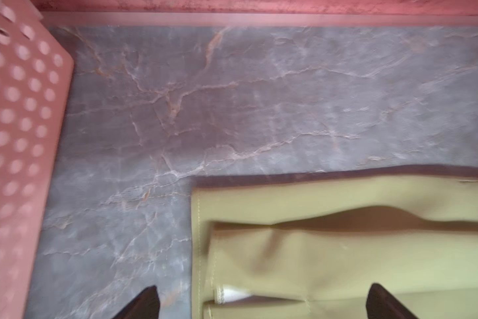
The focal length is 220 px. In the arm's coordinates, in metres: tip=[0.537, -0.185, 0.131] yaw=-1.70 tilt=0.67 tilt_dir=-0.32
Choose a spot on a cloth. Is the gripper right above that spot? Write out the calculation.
Cloth: pixel (450, 240)
Where the gripper would land: (242, 256)
Offset right in the picture ≈ 0.189 m
Offset up in the picture ≈ 0.011 m
Picture right, in the arm's axes = (cos(yaw), sin(yaw)) = (cos(-1.70), sin(-1.70)) = (-0.129, -0.992)
Picture up, in the arm's axes = (-sin(yaw), cos(yaw)) = (0.992, -0.129)
Move = offset right · picture right + offset up · picture up = 0.189 · (-0.129, -0.992) + 0.011 · (0.992, -0.129) = (-0.013, -0.189) m
New position = tip + move = (0.537, -0.185) + (-0.013, -0.189) = (0.524, -0.374) m
Length of the move = √((-0.013)² + (-0.189)²) = 0.189 m
Lined up (within 0.02 m)? 0.189 ≥ 0.02, so no
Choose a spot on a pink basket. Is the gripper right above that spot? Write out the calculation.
Pink basket: pixel (11, 66)
Where the gripper would land: (242, 256)
Offset right in the picture ≈ -0.159 m
Offset up in the picture ≈ 0.125 m
Picture right, in the arm's axes = (cos(yaw), sin(yaw)) = (cos(-1.70), sin(-1.70)) = (-0.129, -0.992)
Picture up, in the arm's axes = (-sin(yaw), cos(yaw)) = (0.992, -0.129)
Move = offset right · picture right + offset up · picture up = -0.159 · (-0.129, -0.992) + 0.125 · (0.992, -0.129) = (0.145, 0.142) m
New position = tip + move = (0.537, -0.185) + (0.145, 0.142) = (0.682, -0.043) m
Length of the move = √(0.145² + 0.142²) = 0.203 m
Lined up (within 0.02 m)? 0.203 ≥ 0.02, so no
